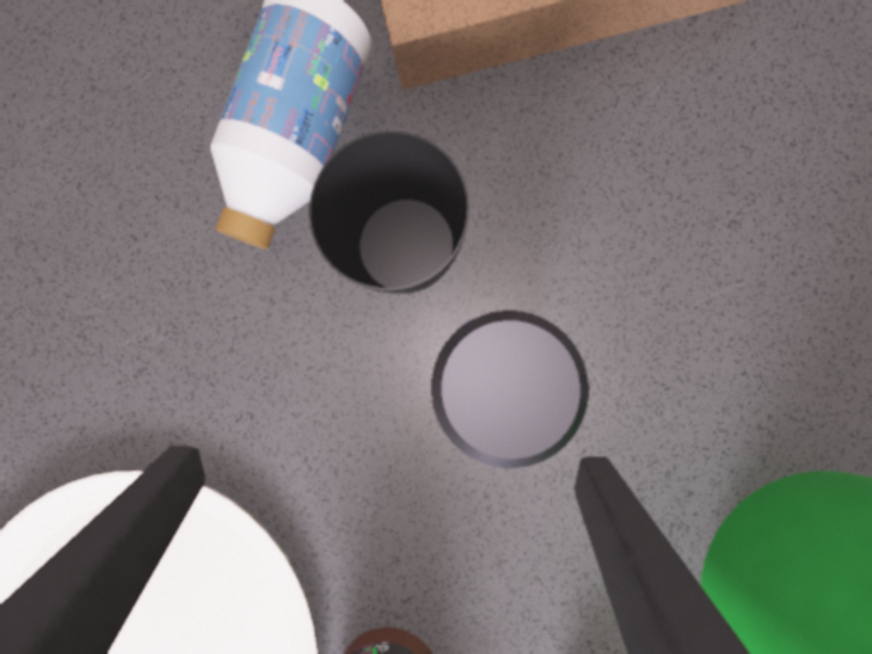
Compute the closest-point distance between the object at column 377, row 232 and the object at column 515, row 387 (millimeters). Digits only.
29
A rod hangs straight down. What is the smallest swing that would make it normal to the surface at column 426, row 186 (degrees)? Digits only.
82
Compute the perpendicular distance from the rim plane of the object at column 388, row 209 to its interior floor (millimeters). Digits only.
70
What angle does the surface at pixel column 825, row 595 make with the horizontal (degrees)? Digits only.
85
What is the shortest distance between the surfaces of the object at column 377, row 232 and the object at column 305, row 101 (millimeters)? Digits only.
24
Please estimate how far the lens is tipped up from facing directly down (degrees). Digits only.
5
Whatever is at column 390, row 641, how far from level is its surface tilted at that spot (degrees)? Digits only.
89
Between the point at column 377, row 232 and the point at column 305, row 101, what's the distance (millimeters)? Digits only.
81
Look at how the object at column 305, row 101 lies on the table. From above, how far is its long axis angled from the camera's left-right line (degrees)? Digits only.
71
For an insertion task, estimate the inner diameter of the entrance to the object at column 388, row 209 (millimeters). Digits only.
74
